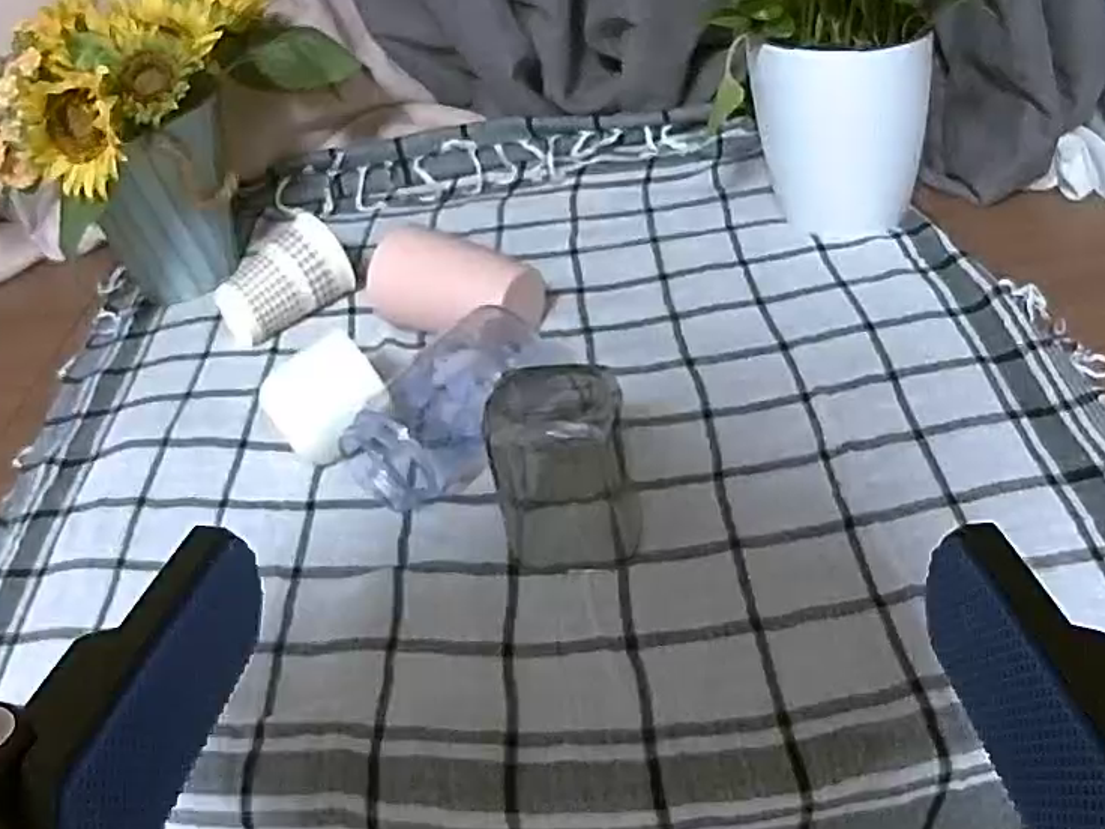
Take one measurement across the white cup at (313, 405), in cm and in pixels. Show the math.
True size ≈ 7.0 cm
Edges: (284, 439), (361, 350)
Size in the image = √((361 − 284)² + (439 − 350)²) = 118 px
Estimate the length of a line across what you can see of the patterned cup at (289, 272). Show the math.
True size ≈ 10.7 cm
Edges: (219, 314), (340, 243)
Size in the image = √((340 − 219)² + (314 − 243)²) = 140 px
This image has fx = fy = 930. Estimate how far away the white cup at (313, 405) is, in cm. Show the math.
Distance from the camera = focal length × true size / size in the image = 930 × 7.0 / 118 = 55.2 cm
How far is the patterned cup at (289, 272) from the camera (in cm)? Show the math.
Distance from the camera = focal length × true size / size in the image = 930 × 10.7 / 140 = 71.1 cm
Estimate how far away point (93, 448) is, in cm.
58.1
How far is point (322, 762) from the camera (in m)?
0.36
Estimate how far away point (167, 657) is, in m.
0.08
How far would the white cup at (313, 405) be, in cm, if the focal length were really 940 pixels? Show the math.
Distance from the camera = focal length × true size / size in the image = 940 × 7.0 / 118 = 55.8 cm
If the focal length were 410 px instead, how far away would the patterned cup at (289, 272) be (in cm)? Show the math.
Distance from the camera = focal length × true size / size in the image = 410 × 10.7 / 140 = 31.3 cm
